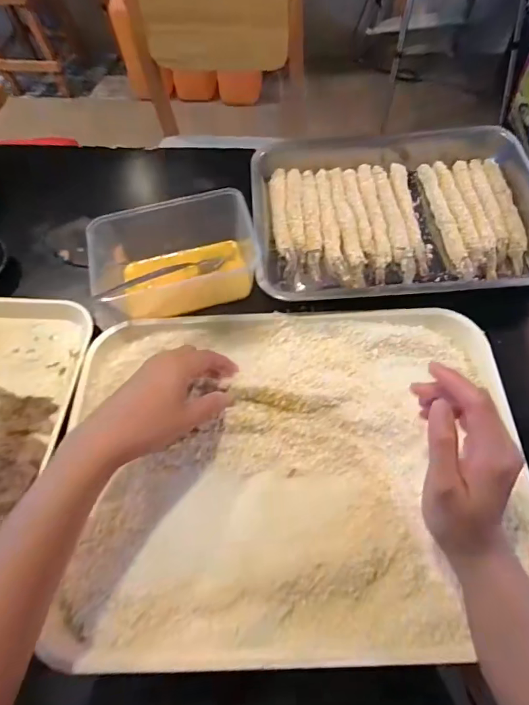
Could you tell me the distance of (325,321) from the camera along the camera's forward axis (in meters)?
0.462

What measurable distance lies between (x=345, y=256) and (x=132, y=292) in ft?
0.810

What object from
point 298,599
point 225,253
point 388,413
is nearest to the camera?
point 298,599

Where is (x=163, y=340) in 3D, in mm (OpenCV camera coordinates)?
(-109, -13, 476)

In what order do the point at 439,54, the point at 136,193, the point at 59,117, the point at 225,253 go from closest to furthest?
1. the point at 225,253
2. the point at 136,193
3. the point at 439,54
4. the point at 59,117

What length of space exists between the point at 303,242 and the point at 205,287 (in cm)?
12.9

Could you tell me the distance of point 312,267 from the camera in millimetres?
509

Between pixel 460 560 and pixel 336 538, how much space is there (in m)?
0.100

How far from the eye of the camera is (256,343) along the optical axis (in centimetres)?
46.6

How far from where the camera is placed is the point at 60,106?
2115 millimetres

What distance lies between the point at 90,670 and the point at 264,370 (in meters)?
0.268

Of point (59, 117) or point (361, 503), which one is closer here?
point (361, 503)

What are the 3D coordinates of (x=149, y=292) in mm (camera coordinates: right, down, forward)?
(-127, -68, 486)

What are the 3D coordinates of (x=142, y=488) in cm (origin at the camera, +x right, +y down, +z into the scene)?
(-11.0, 12.3, 39.9)

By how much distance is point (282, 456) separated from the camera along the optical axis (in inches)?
15.70

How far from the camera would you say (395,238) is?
1.676 feet

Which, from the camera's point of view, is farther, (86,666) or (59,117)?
(59,117)

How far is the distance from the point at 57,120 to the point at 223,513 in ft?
7.783

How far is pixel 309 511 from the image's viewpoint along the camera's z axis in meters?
0.375

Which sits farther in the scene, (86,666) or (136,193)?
(136,193)

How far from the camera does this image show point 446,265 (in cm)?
51.1

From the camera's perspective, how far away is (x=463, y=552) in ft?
0.944

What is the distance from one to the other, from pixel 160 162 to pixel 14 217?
24.1 centimetres
